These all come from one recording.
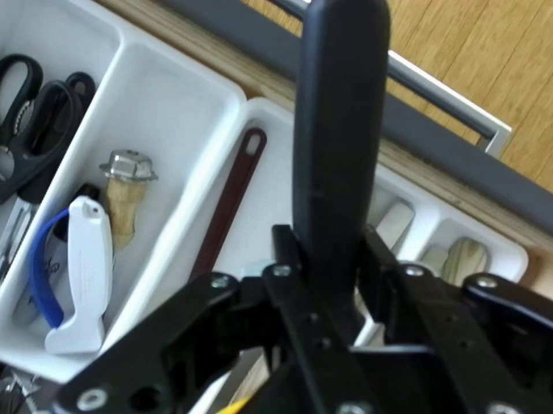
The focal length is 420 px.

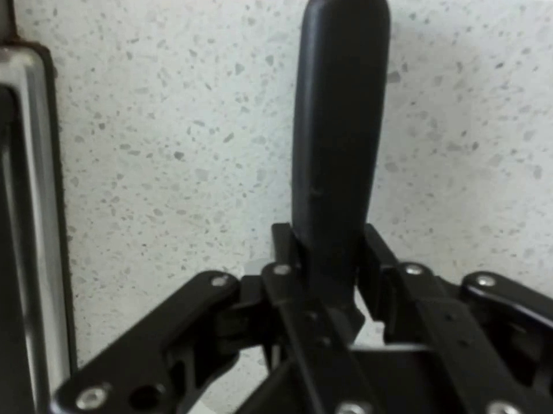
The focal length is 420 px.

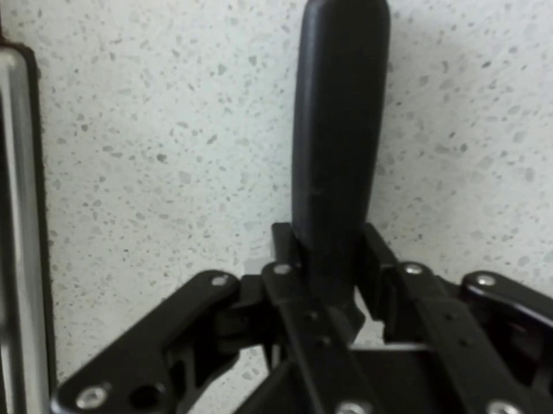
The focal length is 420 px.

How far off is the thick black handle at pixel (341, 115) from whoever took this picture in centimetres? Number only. 13.5
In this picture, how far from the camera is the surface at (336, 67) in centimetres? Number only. 12.9
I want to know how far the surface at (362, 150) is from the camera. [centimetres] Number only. 14.0
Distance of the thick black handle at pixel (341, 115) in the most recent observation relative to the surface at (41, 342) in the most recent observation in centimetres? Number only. 16.7
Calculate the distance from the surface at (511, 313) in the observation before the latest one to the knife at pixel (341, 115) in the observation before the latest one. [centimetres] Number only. 7.2
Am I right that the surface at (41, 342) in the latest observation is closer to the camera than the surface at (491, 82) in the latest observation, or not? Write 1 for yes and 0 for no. 0
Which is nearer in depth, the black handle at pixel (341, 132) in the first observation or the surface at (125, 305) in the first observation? black handle at pixel (341, 132) in the first observation
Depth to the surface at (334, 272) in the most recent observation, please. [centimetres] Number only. 15.7
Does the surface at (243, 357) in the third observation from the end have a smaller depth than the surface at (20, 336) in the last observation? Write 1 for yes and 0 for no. 0
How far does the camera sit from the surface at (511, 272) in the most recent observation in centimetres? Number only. 17.4
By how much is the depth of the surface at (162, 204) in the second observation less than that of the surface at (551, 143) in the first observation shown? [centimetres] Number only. 108.4
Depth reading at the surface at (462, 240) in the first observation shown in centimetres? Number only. 38.9
